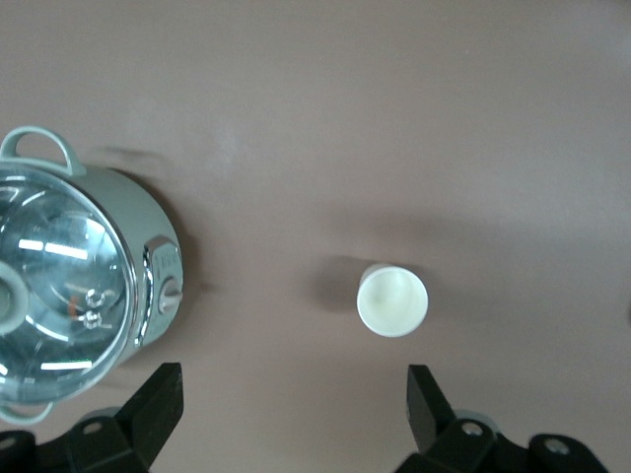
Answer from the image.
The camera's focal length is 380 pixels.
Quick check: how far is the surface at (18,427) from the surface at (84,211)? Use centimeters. about 35.1 cm
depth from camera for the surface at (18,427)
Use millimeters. about 538 mm
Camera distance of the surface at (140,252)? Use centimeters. about 38.0 cm
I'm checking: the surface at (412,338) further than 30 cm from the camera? yes
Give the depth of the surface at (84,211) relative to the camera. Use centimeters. about 43.6 cm
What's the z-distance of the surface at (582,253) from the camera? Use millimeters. about 487 mm
